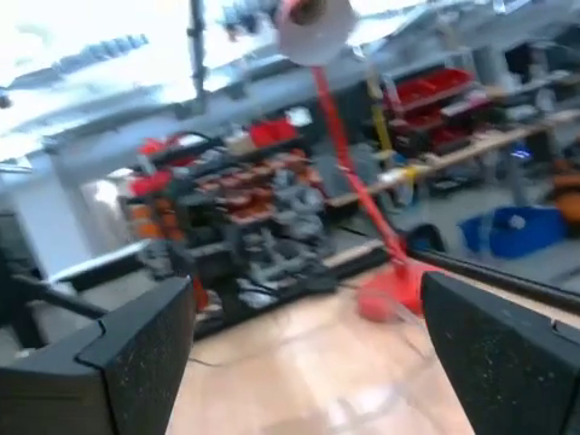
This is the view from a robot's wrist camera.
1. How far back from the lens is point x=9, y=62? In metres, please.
3.58
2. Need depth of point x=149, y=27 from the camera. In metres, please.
3.98
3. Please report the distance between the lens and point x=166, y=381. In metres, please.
0.08
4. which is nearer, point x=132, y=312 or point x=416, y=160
point x=132, y=312
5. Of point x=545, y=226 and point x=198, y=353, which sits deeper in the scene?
point x=545, y=226
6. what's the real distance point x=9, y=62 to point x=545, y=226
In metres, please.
4.73
